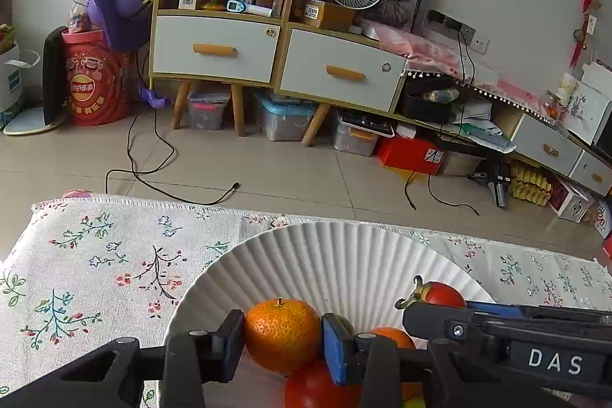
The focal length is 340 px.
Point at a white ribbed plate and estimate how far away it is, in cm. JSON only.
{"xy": [319, 250], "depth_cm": 20.7}
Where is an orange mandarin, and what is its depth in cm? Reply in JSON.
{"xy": [282, 335], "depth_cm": 13.4}
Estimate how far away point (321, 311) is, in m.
0.195
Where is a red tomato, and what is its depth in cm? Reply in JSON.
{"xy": [315, 389], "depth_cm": 13.6}
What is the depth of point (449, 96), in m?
0.901
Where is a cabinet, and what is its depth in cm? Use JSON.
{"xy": [269, 52], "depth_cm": 84.2}
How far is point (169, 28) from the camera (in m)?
0.763
